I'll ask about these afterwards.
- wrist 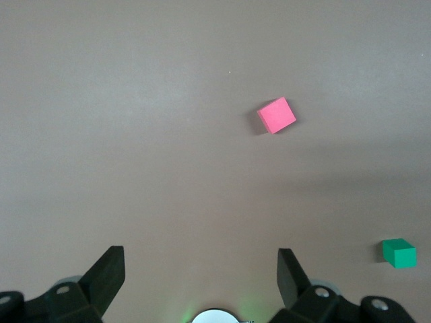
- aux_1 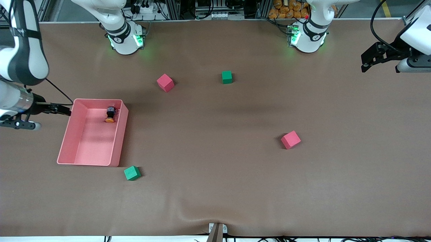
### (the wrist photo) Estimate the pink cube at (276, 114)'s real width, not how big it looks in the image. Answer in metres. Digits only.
0.066

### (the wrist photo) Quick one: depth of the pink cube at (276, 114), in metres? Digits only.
0.566

